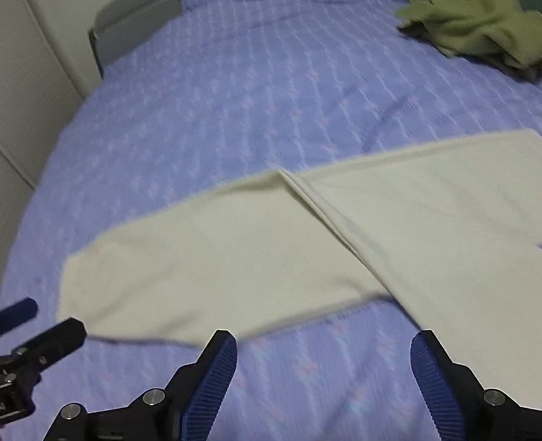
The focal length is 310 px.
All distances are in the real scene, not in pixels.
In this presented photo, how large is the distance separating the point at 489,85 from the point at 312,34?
1.912 ft

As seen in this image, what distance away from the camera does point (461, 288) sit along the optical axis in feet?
1.072

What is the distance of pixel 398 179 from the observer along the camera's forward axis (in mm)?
449

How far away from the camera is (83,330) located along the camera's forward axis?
0.529 feet

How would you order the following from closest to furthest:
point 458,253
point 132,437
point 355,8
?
point 132,437, point 458,253, point 355,8

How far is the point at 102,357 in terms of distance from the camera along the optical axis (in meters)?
0.440

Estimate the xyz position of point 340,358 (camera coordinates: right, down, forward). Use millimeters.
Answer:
(79, 163, 337)

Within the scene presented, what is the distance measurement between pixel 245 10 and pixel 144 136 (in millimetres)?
768

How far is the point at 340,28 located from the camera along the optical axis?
888 millimetres

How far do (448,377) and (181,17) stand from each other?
159.6 centimetres

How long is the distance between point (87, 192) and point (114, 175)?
94mm

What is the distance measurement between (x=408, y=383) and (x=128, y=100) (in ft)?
3.815

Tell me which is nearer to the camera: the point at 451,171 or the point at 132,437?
the point at 132,437

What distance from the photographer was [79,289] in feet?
1.628

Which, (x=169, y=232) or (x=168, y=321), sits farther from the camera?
(x=169, y=232)

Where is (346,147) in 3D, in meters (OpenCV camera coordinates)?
(0.129, -0.130, 0.525)

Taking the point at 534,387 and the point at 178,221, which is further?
the point at 178,221

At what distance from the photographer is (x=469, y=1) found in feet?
2.002

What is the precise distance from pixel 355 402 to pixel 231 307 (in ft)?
0.652

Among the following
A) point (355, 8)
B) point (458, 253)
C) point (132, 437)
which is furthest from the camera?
point (355, 8)

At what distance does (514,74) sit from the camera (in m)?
0.545

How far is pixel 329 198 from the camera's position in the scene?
46.2 cm

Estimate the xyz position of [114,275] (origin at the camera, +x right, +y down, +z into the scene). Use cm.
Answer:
(-27.9, 8.8, 49.6)
